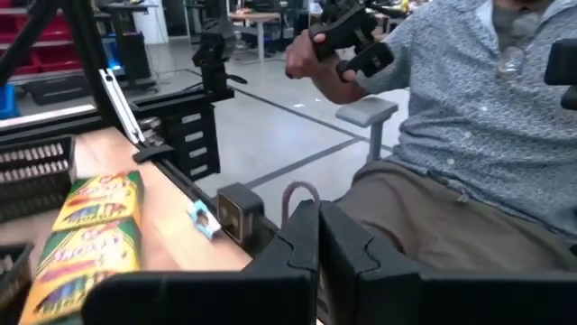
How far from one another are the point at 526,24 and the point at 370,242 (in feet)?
1.84

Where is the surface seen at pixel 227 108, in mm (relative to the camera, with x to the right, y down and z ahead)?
(-672, -599, 3099)

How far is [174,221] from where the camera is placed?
334 mm

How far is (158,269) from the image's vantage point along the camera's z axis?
274 millimetres

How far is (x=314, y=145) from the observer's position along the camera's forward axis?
2.37 m

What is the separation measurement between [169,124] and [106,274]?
465 mm

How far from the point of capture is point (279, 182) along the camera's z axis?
1.89 m

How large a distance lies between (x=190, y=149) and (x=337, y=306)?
0.68 m

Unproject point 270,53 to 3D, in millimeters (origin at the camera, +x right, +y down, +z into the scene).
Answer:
(-392, -2084, 5448)

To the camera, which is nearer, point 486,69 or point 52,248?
point 52,248

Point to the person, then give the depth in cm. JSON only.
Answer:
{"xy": [469, 117], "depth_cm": 50.4}

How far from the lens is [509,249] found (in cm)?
46.9

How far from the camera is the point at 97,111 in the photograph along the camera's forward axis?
57.8 cm

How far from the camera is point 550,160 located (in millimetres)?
461

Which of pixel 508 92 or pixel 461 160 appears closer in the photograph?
pixel 508 92

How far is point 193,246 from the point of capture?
0.982 feet

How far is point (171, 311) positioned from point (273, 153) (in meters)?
2.20

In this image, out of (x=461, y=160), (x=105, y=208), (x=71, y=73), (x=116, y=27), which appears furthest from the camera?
(x=116, y=27)
